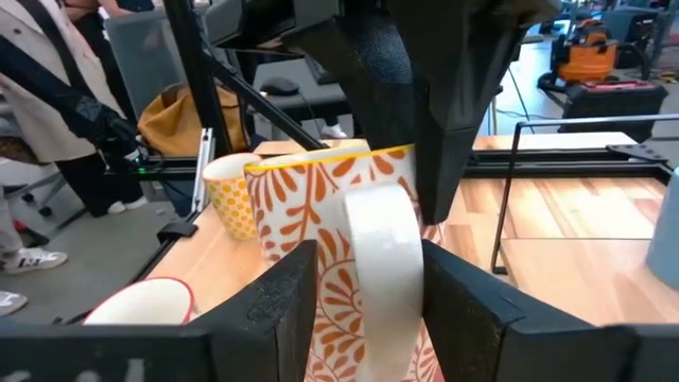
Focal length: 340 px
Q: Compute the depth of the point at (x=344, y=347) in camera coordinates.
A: Somewhere near 12.3 cm.
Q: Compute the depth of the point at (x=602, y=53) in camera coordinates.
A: Somewhere near 326.5 cm.
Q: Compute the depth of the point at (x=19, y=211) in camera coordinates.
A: Somewhere near 238.8 cm.
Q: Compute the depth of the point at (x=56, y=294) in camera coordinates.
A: Somewhere near 165.6 cm.
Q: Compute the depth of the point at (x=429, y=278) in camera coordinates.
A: Somewhere near 9.1 cm.
